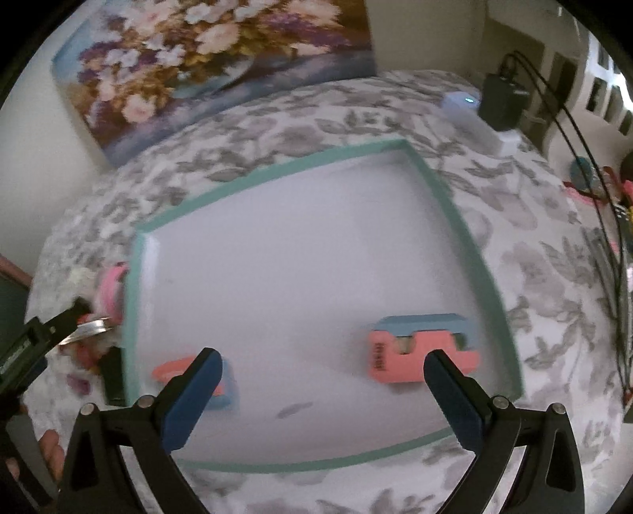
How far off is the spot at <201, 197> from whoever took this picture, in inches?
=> 8.1 in.
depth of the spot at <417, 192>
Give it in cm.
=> The depth is 19.5 cm.
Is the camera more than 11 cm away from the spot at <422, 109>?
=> Yep
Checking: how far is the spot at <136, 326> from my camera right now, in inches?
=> Close to 7.0 in.
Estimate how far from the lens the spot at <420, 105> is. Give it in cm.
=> I'd say 25.5 cm.
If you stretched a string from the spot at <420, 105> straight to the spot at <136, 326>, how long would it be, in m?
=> 0.431 m or so.
